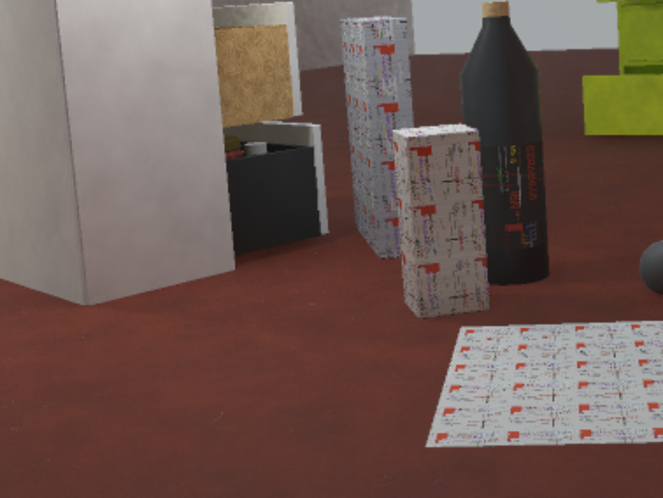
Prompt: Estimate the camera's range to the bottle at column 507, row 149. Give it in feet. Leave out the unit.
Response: 4

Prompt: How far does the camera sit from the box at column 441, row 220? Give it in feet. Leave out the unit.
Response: 4

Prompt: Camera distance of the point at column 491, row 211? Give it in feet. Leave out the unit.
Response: 4

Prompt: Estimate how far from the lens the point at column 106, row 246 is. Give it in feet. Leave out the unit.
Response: 4

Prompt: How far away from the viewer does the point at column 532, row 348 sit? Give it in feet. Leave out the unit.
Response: 3

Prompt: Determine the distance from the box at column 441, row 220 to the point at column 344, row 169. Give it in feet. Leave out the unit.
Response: 4

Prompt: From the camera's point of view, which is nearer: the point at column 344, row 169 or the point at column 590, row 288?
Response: point at column 590, row 288

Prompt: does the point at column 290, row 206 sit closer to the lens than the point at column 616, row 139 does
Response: yep

